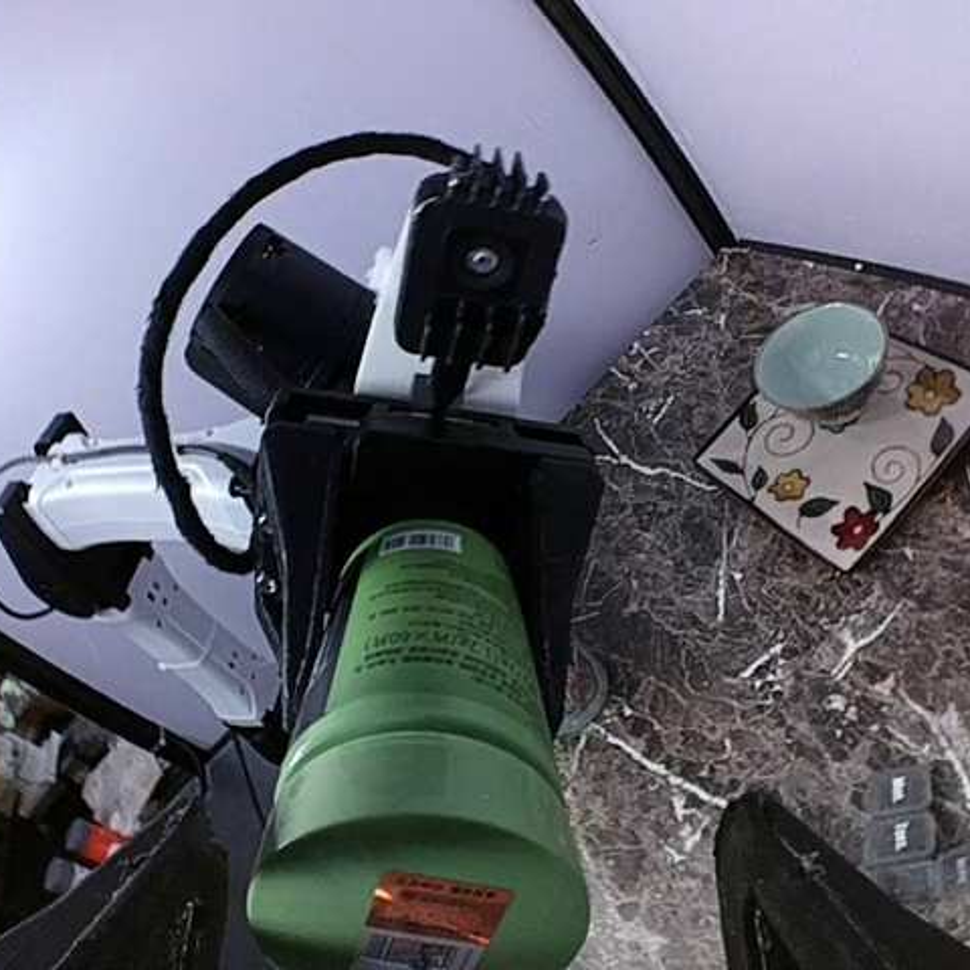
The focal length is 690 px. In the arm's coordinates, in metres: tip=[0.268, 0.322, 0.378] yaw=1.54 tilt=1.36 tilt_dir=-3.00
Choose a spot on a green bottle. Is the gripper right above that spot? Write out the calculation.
Green bottle: at (419, 849)
Spot straight below the gripper: (472, 838)
Gap right in the image ≈ 0.002 m
Gap up in the image ≈ -0.006 m
Image right, in the arm's axes = (cos(yaw), sin(yaw)) = (cos(1.54), sin(1.54)) = (0.031, 1.000)
Image up, in the arm's axes = (-sin(yaw), cos(yaw)) = (-1.000, 0.031)
Move = gap right × image right + gap up × image up = 0.002 × (0.031, 1.000) + (-0.006) × (-1.000, 0.031) = (0.006, 0.002) m
Goal = tip + move = (0.268, 0.322) + (0.006, 0.002) = (0.274, 0.324) m
Length of the move = √(0.006² + 0.002²) = 0.006 m
Lined up (within 0.02 m)? 0.006 < 0.02, so yes
